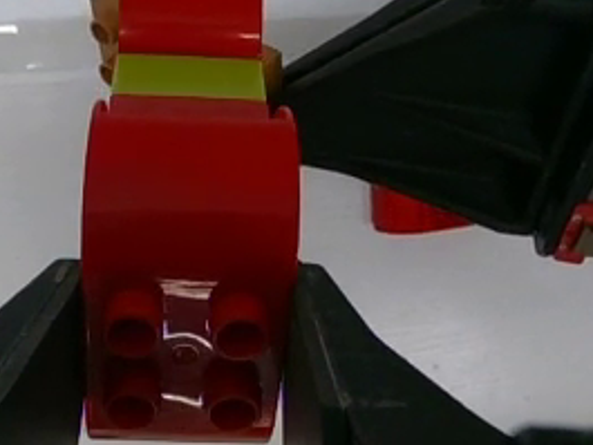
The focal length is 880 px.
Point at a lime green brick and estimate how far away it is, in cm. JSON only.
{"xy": [142, 74], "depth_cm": 18.6}
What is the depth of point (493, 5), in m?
0.195
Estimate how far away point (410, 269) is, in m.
0.415
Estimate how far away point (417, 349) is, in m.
0.421
